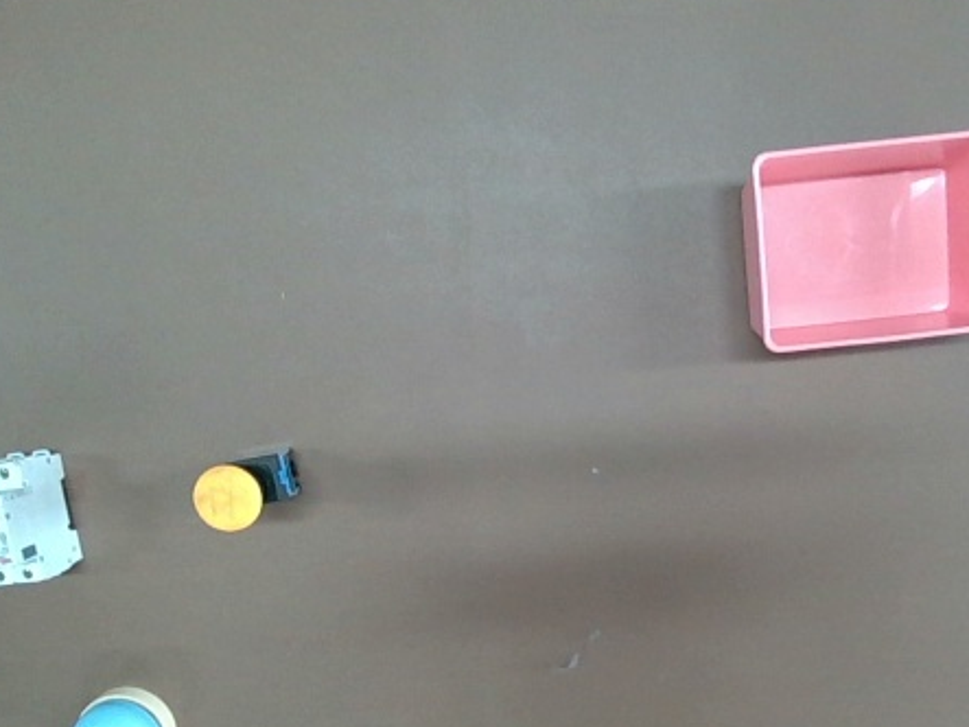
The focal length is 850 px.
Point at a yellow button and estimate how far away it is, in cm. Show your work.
Position in the image: (228, 500)
Opposite edges: (193, 498), (261, 498)
Apparent size = 261 − 193 = 68 px
Physical size ≈ 3.9 cm
Depth = focal length × physical size ÷ apparent size = 850 × 3.9 ÷ 68 = 48.8 cm
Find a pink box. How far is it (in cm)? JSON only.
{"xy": [880, 239], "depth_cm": 53.4}
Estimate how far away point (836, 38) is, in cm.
51.4
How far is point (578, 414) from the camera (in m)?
0.556
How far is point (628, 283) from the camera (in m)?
0.541
